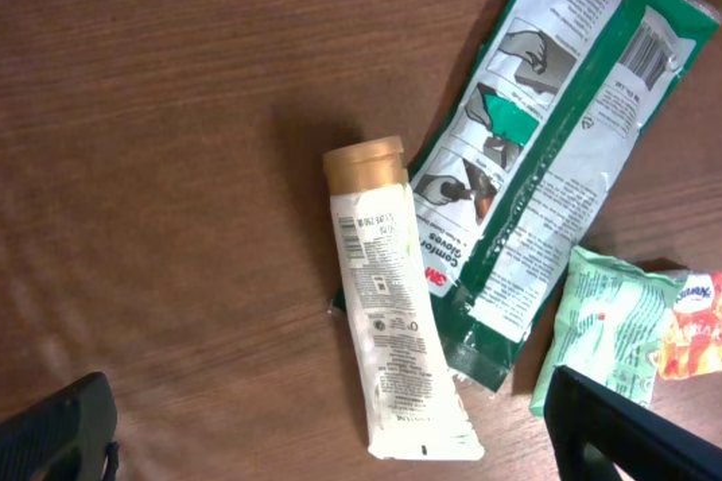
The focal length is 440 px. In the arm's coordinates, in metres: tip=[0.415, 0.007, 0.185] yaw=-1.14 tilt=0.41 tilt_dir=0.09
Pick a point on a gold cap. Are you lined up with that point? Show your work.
Gold cap: pixel (363, 166)
Where the gripper would land: (289, 270)
Error right in the picture ≈ 0.038 m
Error up in the picture ≈ 0.064 m
Picture right, in the arm's axes = (cos(yaw), sin(yaw)) = (cos(-1.14), sin(-1.14)) = (0.418, -0.909)
Picture up, in the arm's axes = (-sin(yaw), cos(yaw)) = (0.909, 0.418)
Move = error right * picture right + error up * picture up = 0.038 * (0.418, -0.909) + 0.064 * (0.909, 0.418) = (0.074, -0.008) m
New position = tip + move = (0.415, 0.007) + (0.074, -0.008) = (0.489, -0.001) m
Distance to move = sqrt(0.074^2 + (-0.008)^2) = 0.074 m
Lined up (within 0.02 m)? 0.074 >= 0.02, so no
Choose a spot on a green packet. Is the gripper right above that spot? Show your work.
Green packet: pixel (614, 318)
Where the gripper would land: (289, 270)
Error right in the picture ≈ 0.218 m
Error up in the picture ≈ -0.032 m
Picture right, in the arm's axes = (cos(yaw), sin(yaw)) = (cos(-1.14), sin(-1.14)) = (0.418, -0.909)
Picture up, in the arm's axes = (-sin(yaw), cos(yaw)) = (0.909, 0.418)
Move = error right * picture right + error up * picture up = 0.218 * (0.418, -0.909) + (-0.032) * (0.909, 0.418) = (0.062, -0.212) m
New position = tip + move = (0.415, 0.007) + (0.062, -0.212) = (0.477, -0.205) m
Distance to move = sqrt(0.062^2 + (-0.212)^2) = 0.221 m
Lined up (within 0.02 m)? 0.221 >= 0.02, so no
